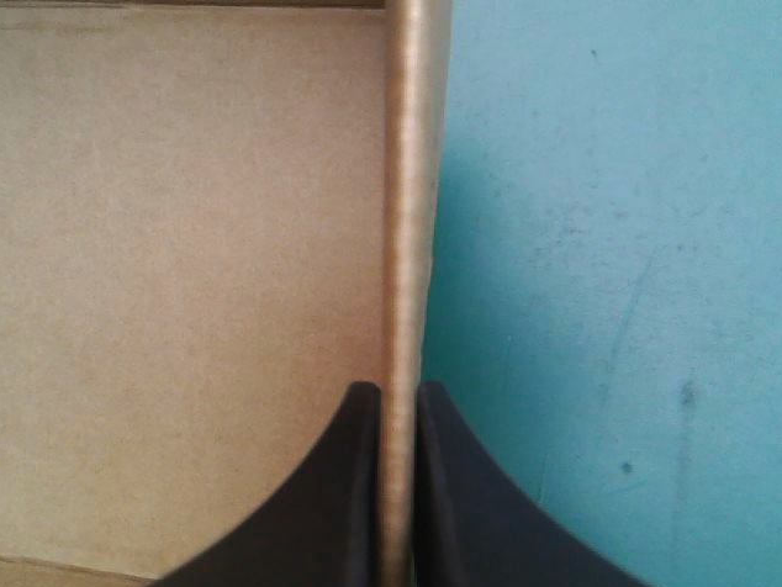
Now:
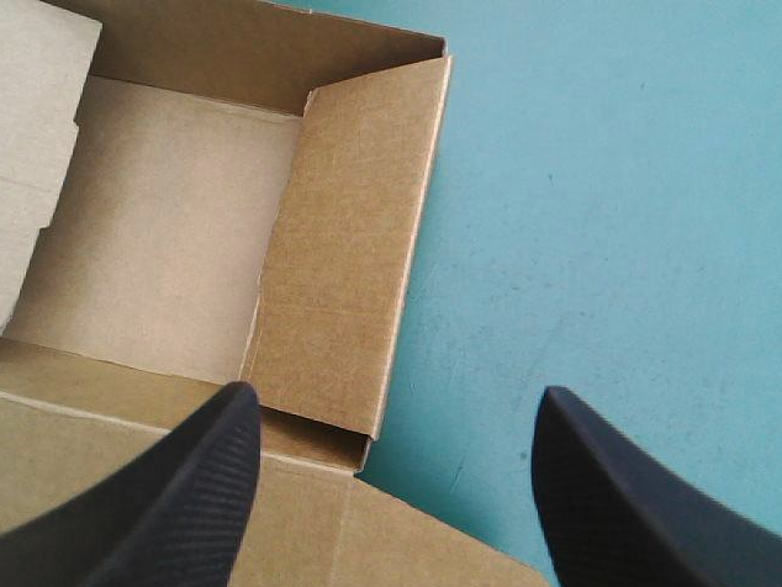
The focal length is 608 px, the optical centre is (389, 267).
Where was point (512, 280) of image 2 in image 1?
[564, 220]
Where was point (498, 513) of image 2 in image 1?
[605, 553]
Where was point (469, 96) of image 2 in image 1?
out of view
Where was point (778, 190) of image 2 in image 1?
out of view
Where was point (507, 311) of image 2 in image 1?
[565, 266]
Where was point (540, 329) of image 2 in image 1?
[620, 283]
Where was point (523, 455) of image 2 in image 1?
[626, 467]
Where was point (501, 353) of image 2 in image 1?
[567, 328]
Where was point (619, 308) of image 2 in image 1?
[737, 227]
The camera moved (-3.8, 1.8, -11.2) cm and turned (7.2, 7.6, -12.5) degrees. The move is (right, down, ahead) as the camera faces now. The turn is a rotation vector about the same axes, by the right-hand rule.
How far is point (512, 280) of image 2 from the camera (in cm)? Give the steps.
Match in image 1: (564, 220)
Lens distortion: small
Without the rotation = (564, 220) rotated by (-7.2, -7.6, 12.5) degrees = (478, 326)
Disparity in y = 326 − 280 = 46 px
Pixels from centre = 326 − 267 = 59 px
Depth = (focal length × move down − pixels from centre × move ahead) ÷ disparity = (608 × 1.8 − 59 × (-11.2)) ÷ 46 = (1094.4 − (-660.8)) ÷ 46 = 1755.2 ÷ 46 = 38.2 cm
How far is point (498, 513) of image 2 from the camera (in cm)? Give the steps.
Match in image 1: (605, 553)
Lens distortion: small
Without the rotation = (605, 553) rotated by (-7.2, -7.6, 12.5) degrees = (454, 675)
Disparity in y = 675 − 513 = 162 px
Pixels from centre = 675 − 267 = 408 px
Depth = (focal length × move down − pixels from centre × move ahead) ÷ disparity = (608 × 1.8 − 408 × (-11.2)) ÷ 162 = (1094.4 − (-4569.6)) ÷ 162 = 5664 ÷ 162 = 35.0 cm
